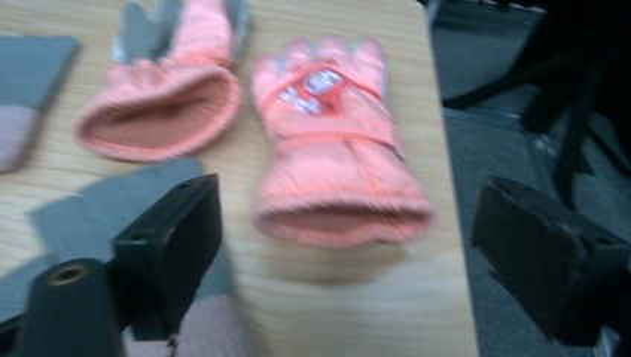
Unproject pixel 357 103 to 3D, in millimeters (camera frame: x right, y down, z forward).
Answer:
(27, -46, 200)

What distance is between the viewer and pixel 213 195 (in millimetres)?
90

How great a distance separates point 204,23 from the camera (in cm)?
24.5

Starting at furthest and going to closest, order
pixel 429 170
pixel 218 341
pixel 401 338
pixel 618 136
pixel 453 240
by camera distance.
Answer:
pixel 618 136, pixel 429 170, pixel 453 240, pixel 401 338, pixel 218 341

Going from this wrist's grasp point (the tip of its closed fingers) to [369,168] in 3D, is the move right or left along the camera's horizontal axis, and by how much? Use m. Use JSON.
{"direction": "right", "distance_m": 0.018}

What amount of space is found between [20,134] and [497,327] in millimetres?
936

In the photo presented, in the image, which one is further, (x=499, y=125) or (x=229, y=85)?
(x=499, y=125)

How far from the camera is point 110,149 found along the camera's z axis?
20.5 centimetres

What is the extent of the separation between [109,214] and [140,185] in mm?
24

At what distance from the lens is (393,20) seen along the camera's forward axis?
0.377 m

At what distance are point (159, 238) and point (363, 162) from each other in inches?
4.61

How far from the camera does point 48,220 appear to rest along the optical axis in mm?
177

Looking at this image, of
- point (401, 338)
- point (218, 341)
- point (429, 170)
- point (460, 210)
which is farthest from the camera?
point (460, 210)

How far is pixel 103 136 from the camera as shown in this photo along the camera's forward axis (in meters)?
0.201

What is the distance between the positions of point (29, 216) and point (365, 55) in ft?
0.779

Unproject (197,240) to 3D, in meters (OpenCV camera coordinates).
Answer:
(-0.029, 0.015, 0.079)

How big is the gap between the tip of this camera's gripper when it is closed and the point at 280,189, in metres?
0.052

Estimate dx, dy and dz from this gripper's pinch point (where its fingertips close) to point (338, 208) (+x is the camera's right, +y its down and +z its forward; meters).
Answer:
(0.005, 0.011, 0.071)

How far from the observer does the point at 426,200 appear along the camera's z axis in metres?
0.161

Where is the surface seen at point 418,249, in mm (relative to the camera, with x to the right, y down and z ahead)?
(64, 43, 198)

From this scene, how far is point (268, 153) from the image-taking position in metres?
0.232

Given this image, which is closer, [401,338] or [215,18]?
[401,338]

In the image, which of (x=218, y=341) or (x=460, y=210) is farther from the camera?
(x=460, y=210)

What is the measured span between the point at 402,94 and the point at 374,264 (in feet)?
0.553

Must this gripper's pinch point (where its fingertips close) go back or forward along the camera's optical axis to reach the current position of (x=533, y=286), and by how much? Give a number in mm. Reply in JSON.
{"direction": "back", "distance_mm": 41}

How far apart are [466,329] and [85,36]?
0.389m

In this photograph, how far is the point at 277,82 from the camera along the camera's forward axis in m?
0.230
